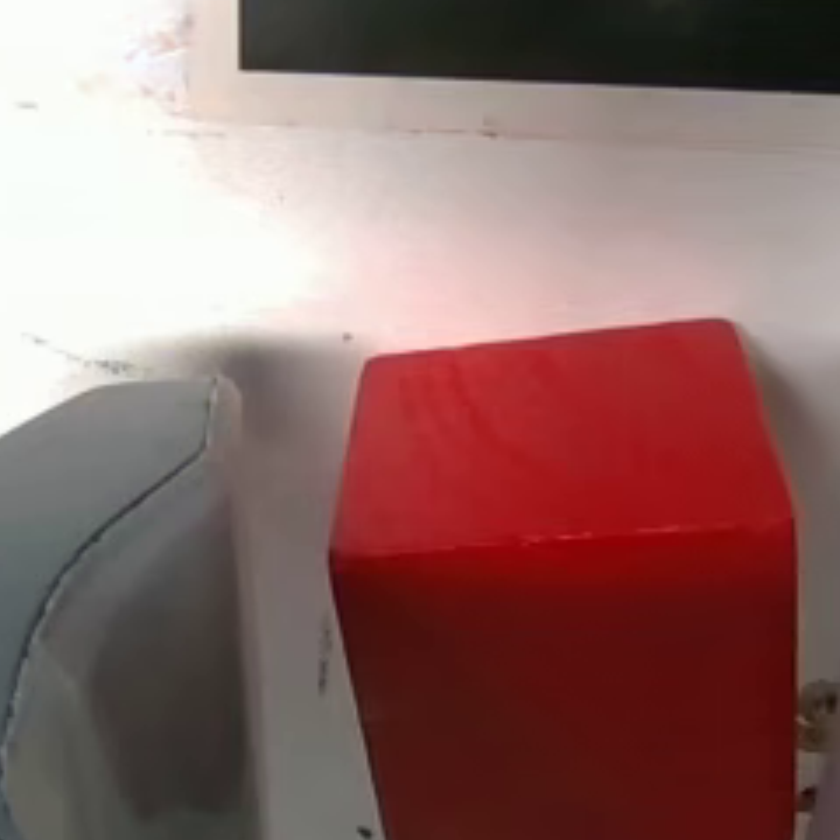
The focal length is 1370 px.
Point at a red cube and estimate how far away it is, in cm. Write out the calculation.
Location: (561, 533)
Edge pixels: (339, 606), (797, 586)
Size in pixels = sqrt((797 - 339)^2 + (606 - 586)^2) = 458 px
Real size: about 3.8 cm
Distance = focal length * real size / size in pixels = 1370 * 3.8 / 458 = 11.4 cm
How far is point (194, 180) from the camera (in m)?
0.14
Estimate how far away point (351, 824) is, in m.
0.19
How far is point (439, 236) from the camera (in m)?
0.14
